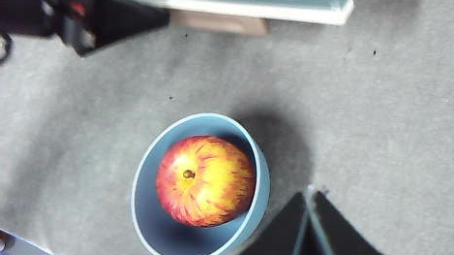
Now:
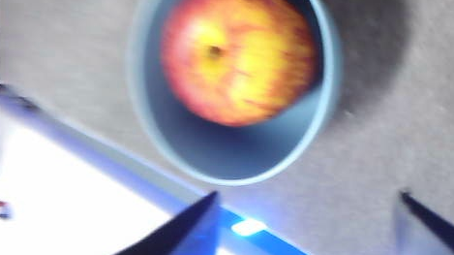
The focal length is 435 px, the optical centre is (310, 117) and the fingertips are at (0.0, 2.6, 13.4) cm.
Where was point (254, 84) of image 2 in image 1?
[213, 190]
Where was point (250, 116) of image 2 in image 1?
[209, 214]
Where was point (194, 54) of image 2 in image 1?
[176, 176]
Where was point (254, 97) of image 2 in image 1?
[212, 198]
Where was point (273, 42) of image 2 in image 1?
[226, 165]
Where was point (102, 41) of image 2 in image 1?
[102, 191]
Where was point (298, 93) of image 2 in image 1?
[241, 201]
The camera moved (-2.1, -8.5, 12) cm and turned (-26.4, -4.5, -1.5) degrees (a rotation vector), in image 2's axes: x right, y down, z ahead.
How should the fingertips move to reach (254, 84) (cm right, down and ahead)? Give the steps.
In image 1: (213, 190)
Lens distortion: small
Without the rotation = (213, 190) rotated by (26.4, 4.5, 1.5) degrees = (247, -17)
Disparity in y = -17 - 84 = -101 px
Pixels from centre = -17 - 117 = -134 px
Depth = (focal length × move down - pixels from centre × move ahead) / disparity = (435 × (-8.5) - (-134) × 12) / (-101) = (-3697.5 - (-1608)) / (-101) = -2089.5 / (-101) = 20.7 cm
Right of the camera = (x - centre x) × depth / focal length = (254 - 310) × 20.7 / 435 = -2.7 cm
Down from the camera = (y - centre y) × depth / focal length = (84 - 117) × 20.7 / 435 = -1.6 cm
From the fingertips = (right, down, depth) - fingertips = (-2.7, -1.6, 20.7) - (0.0, 2.6, 13.4) = (-2.7, -4.2, 7.3) cm
Between the fingers? no
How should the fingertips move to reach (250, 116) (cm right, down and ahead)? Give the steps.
In image 1: (209, 214)
Lens distortion: small
Without the rotation = (209, 214) rotated by (26.4, 4.5, 1.5) degrees = (245, 8)
Disparity in y = 8 - 116 = -108 px
Pixels from centre = 8 - 117 = -109 px
Depth = (focal length × move down - pixels from centre × move ahead) / disparity = (435 × (-8.5) - (-109) × 12) / (-108) = (-3697.5 - (-1308)) / (-108) = -2389.5 / (-108) = 22.1 cm
Right of the camera = (x - centre x) × depth / focal length = (250 - 310) × 22.1 / 435 = -3.0 cm
Down from the camera = (y - centre y) × depth / focal length = (116 - 117) × 22.1 / 435 = -0.1 cm
From the fingertips = (right, down, depth) - fingertips = (-3.0, -0.1, 22.1) - (0.0, 2.6, 13.4) = (-3.0, -2.7, 8.7) cm
Between the fingers? no
